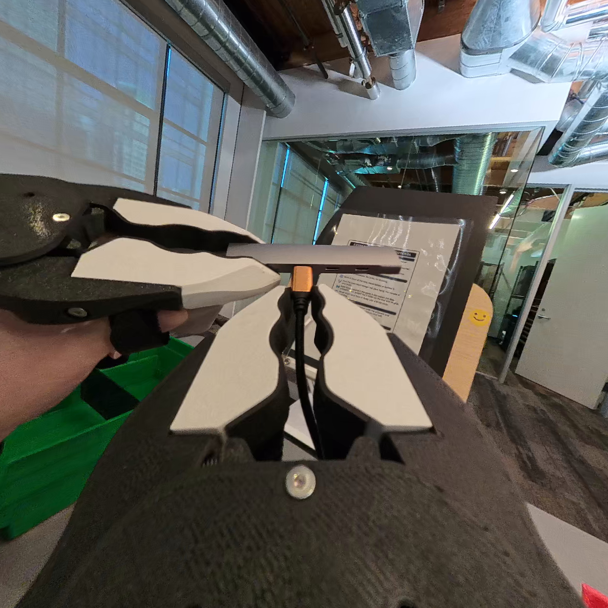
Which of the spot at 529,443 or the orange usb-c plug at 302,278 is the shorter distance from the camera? the orange usb-c plug at 302,278
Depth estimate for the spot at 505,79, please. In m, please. 2.07 metres
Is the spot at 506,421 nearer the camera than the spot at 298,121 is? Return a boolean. true
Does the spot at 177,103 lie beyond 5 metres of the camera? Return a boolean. false
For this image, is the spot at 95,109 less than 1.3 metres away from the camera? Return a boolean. false
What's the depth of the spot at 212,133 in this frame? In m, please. 3.16 metres
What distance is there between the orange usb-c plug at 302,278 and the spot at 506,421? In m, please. 2.94 metres
